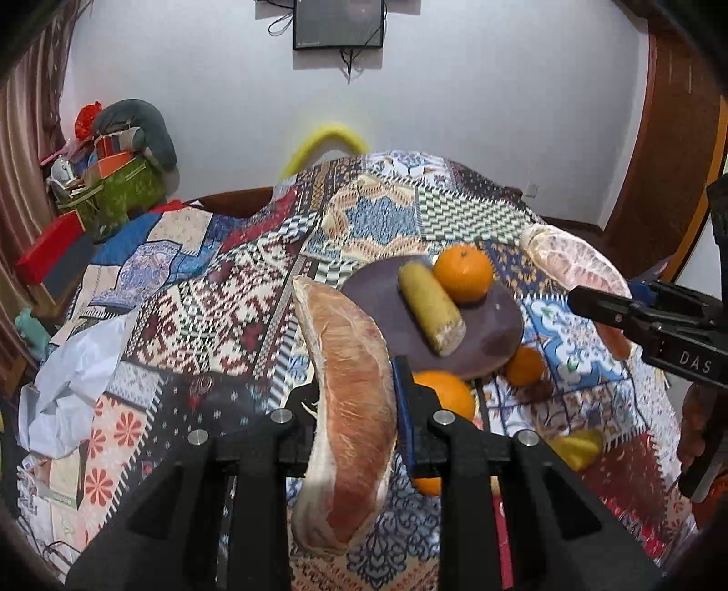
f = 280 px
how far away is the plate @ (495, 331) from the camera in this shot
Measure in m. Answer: 0.255 m
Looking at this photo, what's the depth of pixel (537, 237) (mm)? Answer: 157 mm
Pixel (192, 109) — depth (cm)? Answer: 98.3 cm
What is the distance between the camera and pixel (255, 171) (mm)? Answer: 1303 mm
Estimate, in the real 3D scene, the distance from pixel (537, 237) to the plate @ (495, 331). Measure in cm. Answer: 12.4 cm
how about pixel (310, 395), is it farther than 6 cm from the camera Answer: Yes
